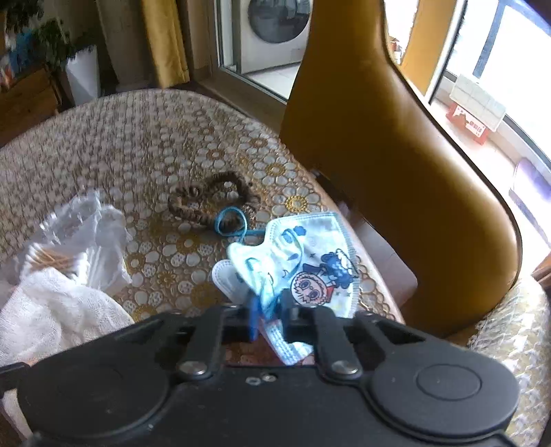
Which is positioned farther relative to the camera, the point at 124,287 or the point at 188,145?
the point at 188,145

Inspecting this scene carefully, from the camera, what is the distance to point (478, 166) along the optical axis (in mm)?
322

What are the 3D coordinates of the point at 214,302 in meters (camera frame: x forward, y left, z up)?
(0.170, 0.039, -0.047)

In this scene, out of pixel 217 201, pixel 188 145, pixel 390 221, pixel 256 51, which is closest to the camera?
pixel 217 201

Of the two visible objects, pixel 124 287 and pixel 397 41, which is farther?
pixel 397 41

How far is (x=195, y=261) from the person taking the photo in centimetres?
18.5

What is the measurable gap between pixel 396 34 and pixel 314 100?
183.3 cm

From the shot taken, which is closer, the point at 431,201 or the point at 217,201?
the point at 217,201

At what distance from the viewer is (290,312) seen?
111 millimetres

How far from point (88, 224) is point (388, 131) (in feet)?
1.409

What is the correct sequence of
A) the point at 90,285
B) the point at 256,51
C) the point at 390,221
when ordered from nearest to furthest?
the point at 90,285
the point at 390,221
the point at 256,51

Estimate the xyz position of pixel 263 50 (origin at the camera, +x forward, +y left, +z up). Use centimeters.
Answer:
(127.7, 4.4, 112.7)

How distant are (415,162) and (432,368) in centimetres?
38.1

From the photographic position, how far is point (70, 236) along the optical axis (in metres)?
0.173

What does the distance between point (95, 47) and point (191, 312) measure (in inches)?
65.36

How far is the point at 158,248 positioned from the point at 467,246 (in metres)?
0.421

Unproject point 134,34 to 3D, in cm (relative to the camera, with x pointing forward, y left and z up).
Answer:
(91.3, 73.7, 107.6)

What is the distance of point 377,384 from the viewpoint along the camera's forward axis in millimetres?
52

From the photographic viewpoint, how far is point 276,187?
0.736 ft

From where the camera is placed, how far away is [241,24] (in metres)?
1.057

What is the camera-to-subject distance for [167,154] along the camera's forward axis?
24.6 cm

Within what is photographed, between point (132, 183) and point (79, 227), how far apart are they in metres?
0.071

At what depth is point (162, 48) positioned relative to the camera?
976mm
